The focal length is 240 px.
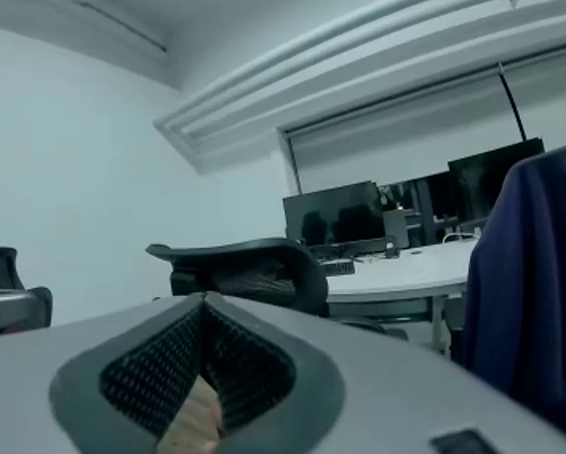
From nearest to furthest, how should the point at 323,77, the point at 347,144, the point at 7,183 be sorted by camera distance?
the point at 7,183
the point at 323,77
the point at 347,144

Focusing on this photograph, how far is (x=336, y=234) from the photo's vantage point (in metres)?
1.606

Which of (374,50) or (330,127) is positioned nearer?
(374,50)

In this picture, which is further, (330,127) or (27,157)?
(330,127)

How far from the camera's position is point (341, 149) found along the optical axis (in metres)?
1.854

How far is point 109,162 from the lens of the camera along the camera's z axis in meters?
1.286

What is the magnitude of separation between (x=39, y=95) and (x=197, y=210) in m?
1.536

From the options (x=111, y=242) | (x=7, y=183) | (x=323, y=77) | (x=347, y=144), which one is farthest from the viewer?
(x=347, y=144)

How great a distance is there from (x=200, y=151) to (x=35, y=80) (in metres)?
1.504

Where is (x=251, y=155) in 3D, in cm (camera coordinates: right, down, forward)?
(-24.2, -58.0, 192.6)

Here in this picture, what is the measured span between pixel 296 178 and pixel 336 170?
32.6 cm

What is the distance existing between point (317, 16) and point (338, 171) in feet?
3.927

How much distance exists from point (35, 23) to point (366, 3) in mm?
2385

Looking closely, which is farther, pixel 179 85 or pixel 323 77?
pixel 179 85

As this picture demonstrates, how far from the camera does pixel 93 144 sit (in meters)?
1.175

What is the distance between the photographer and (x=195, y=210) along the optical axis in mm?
2027

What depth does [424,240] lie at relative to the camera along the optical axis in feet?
5.770

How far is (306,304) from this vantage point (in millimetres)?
415

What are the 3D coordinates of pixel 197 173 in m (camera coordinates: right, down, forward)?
(-0.775, -0.482, 2.085)

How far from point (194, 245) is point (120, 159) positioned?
3.115 ft

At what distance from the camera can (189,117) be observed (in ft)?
5.565

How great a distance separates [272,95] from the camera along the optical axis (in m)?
1.646

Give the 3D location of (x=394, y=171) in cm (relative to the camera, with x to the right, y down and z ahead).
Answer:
(81.7, -36.7, 174.8)
